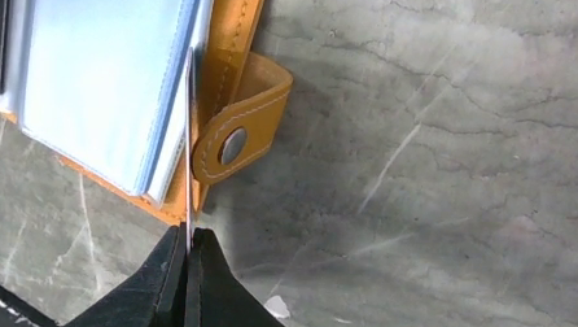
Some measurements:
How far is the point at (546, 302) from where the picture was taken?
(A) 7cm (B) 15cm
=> B
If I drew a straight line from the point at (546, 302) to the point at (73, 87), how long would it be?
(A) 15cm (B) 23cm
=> A
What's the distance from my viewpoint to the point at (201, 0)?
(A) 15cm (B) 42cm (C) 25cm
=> A
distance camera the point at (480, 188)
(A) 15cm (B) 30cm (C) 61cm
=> A
